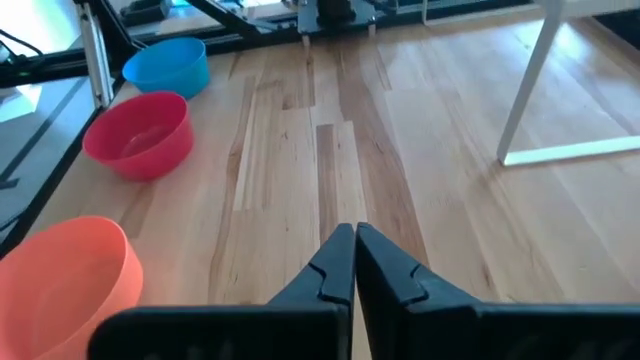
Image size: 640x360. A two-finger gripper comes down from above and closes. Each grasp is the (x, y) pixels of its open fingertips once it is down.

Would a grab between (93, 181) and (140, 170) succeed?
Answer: No

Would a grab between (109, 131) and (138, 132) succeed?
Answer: Yes

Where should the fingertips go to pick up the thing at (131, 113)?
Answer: [[80, 169], [129, 146]]

